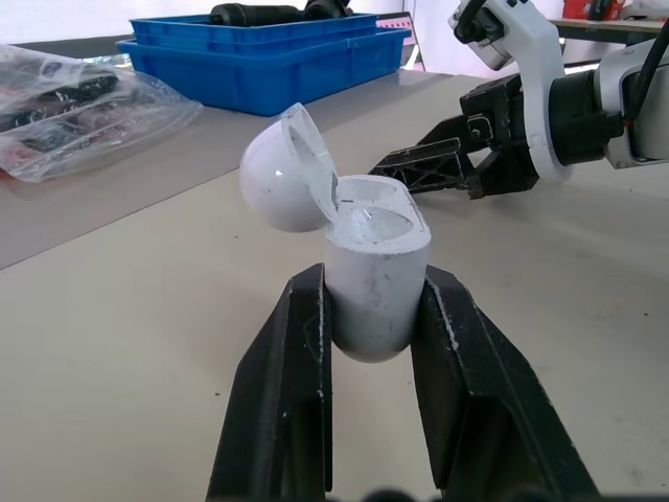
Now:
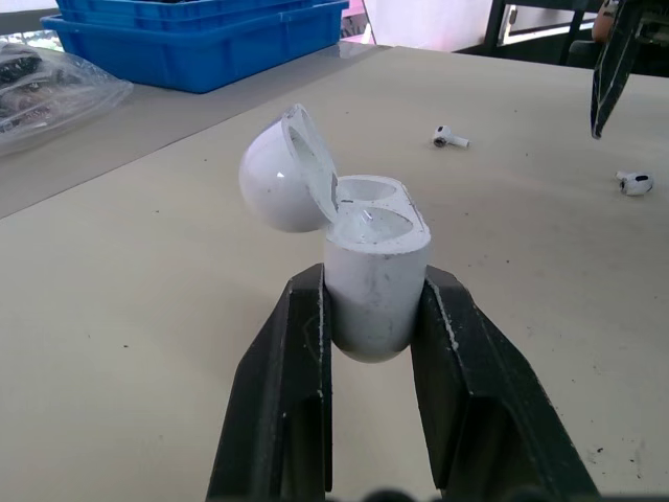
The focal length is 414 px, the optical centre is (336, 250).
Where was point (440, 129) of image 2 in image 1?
hidden
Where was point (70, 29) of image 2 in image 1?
[144, 52]
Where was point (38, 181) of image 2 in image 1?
[113, 198]
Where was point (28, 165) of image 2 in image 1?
[104, 182]
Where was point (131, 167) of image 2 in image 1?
[205, 188]
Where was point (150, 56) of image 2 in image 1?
[219, 79]
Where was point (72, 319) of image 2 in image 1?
[158, 353]
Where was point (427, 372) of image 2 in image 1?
on the gripper
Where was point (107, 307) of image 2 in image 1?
[194, 341]
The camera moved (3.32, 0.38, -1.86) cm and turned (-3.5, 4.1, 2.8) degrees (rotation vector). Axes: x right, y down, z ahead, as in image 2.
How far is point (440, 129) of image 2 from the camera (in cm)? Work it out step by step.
Match in image 1: hidden, so can't triangulate
Depth ≈ 31.9 cm
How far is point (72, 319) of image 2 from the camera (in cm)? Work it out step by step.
Match in image 1: (158, 353)
Lens distortion: small
Without the rotation = (158, 353) rotated by (3.5, -4.1, -2.8) degrees = (129, 339)
Parallax in x = 129 - 72 = 57 px
Pixels from centre = 129 - 336 = -207 px
Depth = (focal length * move right - pixels from centre * move ahead) / parallax = (414 * 3.32 - (-207) * (-1.86)) / 57 = (1374.48 - 385.02) / 57 = 989.46 / 57 = 17.4 cm
